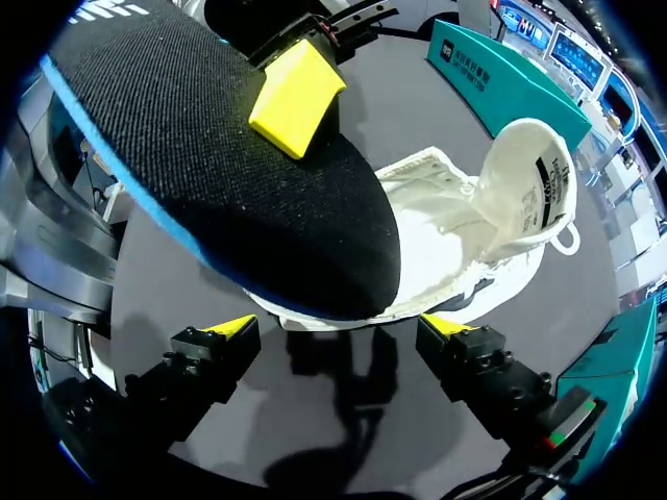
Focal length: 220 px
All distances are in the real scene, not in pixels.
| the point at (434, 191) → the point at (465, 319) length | 12.0 cm |
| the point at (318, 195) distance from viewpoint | 7.0 cm |
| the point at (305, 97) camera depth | 6.1 cm |
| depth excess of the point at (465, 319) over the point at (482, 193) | 4.9 cm |
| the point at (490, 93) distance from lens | 25.6 cm |
